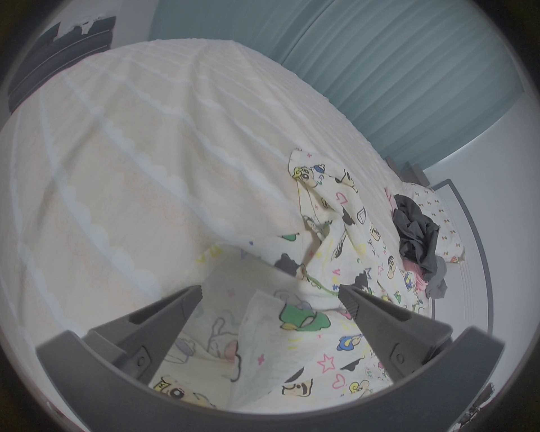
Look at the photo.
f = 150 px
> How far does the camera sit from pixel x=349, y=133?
Pixel x=349, y=133 sits about 59.0 cm away.
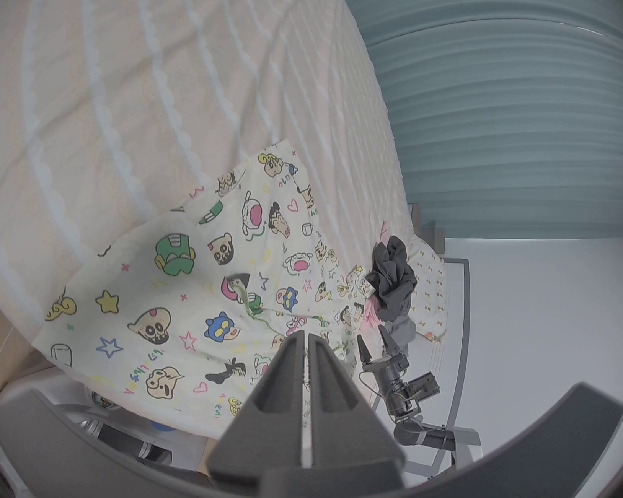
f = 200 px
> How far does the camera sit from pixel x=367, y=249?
Pixel x=367, y=249 sits about 66.1 cm away.
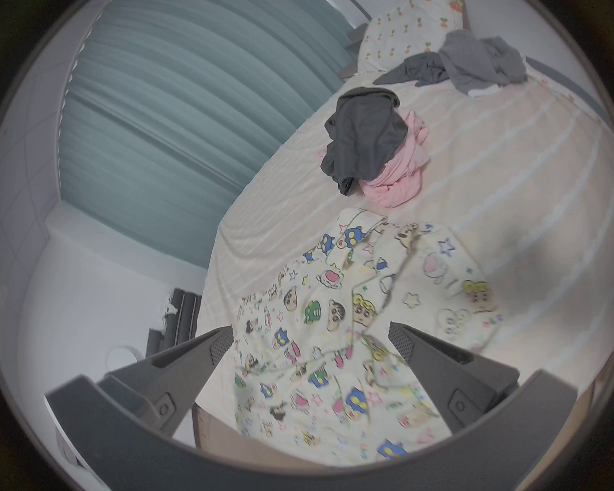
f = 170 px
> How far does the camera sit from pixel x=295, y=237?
Pixel x=295, y=237 sits about 46.4 cm away.
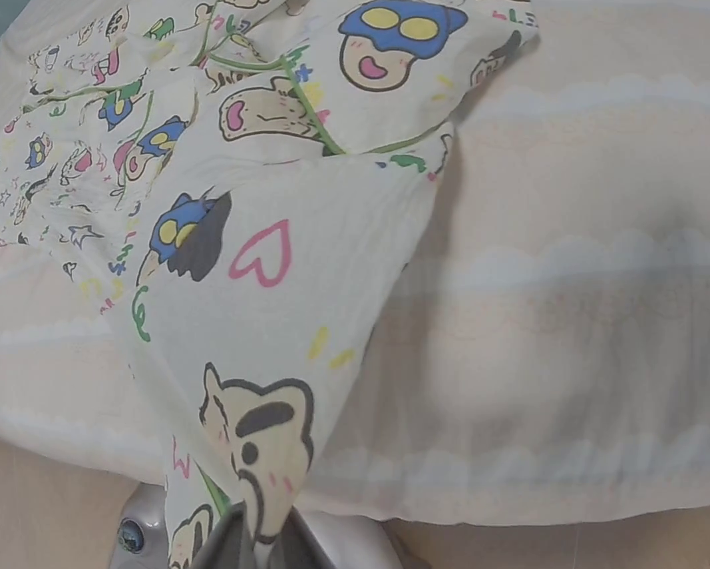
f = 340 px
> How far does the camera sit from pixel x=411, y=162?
Pixel x=411, y=162 sits about 11.1 cm away.
